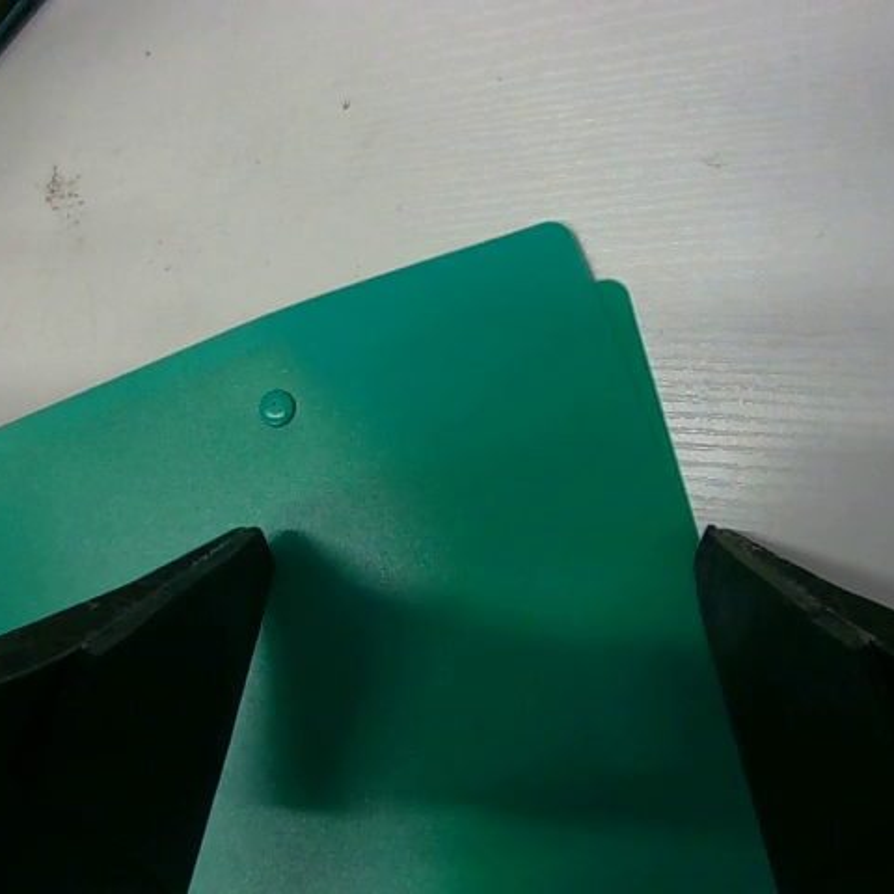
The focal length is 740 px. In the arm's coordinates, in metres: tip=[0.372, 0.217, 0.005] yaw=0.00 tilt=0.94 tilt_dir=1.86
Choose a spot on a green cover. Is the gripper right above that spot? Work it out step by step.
Green cover: at (481, 708)
Going straight down, the gripper lands at: (488, 543)
Gap right in the image ≈ -0.002 m
Gap up in the image ≈ -0.034 m
Image right, in the arm's axes = (cos(yaw), sin(yaw)) = (cos(0.00), sin(0.00)) = (1.000, 0.000)
Image up, in the arm's axes = (-sin(yaw), cos(yaw)) = (0.000, 1.000)
Move = gap right × image right + gap up × image up = -0.002 × (1.000, 0.000) + (-0.034) × (0.000, 1.000) = (-0.002, -0.034) m
Goal = tip + move = (0.372, 0.217) + (-0.002, -0.034) = (0.370, 0.183) m
Length of the move = √((-0.002)² + (-0.034)²) = 0.034 m
Lined up (within 0.02 m)? 0.034 ≥ 0.02, so no
